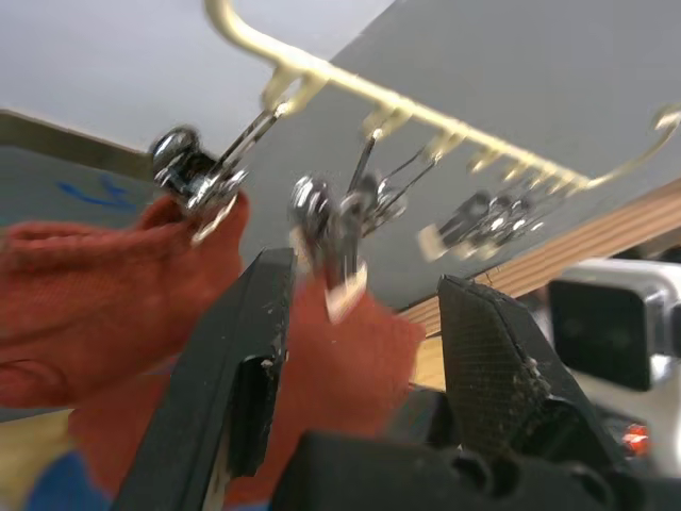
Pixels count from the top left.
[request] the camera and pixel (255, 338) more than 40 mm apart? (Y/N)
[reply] Y
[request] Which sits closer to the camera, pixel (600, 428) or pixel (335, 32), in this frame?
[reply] pixel (600, 428)
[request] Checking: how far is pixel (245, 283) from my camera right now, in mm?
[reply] 82
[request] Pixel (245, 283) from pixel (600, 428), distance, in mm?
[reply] 64
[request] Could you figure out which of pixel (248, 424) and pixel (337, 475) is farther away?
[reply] pixel (248, 424)
